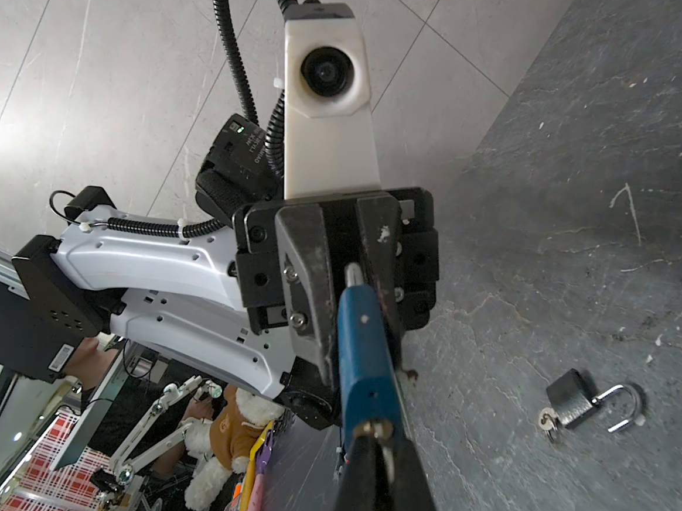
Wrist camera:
**whether the key at column 377, row 431 is farther from the viewer than the surface at column 42, row 217
Format: JSON**
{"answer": false}

**How much more remote from the camera is the surface at column 514, row 347 than the surface at column 347, row 311 (cm)? Format: JSON**
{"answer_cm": 25.8}

**Is the surface at column 197, row 89 nearer the camera than the surface at column 226, row 350, or is it the reverse? Format: JSON**
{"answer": "surface at column 226, row 350"}

